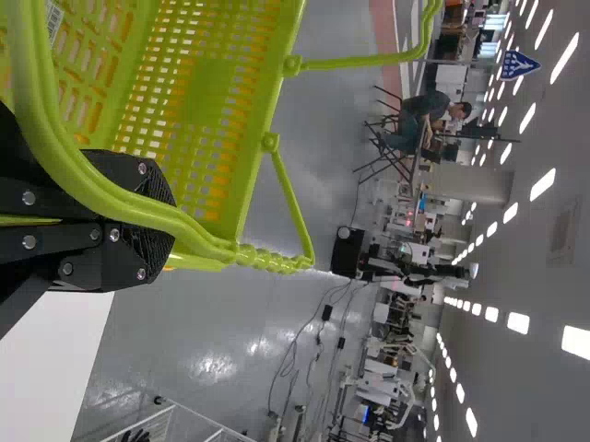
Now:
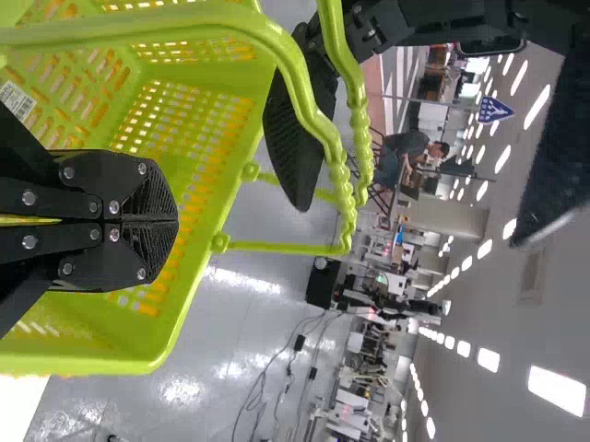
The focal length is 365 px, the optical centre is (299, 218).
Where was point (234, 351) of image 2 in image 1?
[265, 321]
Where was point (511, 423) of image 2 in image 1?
[543, 382]
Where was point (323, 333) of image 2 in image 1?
[349, 303]
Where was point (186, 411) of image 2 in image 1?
[224, 376]
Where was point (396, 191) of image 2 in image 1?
[417, 155]
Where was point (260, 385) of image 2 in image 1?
[292, 353]
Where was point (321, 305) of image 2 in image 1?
[346, 274]
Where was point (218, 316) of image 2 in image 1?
[248, 285]
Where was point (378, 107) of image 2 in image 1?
[393, 70]
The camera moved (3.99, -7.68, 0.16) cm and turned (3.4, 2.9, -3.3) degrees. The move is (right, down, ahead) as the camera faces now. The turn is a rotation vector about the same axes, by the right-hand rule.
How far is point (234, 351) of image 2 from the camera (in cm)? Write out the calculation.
In image 1: (265, 321)
Lens distortion: small
Corrected for the turn = (265, 321) rotated by (-3.4, -2.9, 3.3) degrees = (239, 343)
Disparity in y = 343 - 351 = -8 px, too small to triangulate
Estimated depth ~ 275.9 cm
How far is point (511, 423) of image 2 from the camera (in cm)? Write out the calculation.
In image 1: (543, 382)
Lens distortion: small
Corrected for the turn = (543, 382) rotated by (-3.4, -2.9, 3.3) degrees = (514, 416)
Disparity in y = 416 - 423 = -7 px, too small to triangulate
Estimated depth ~ 418.6 cm
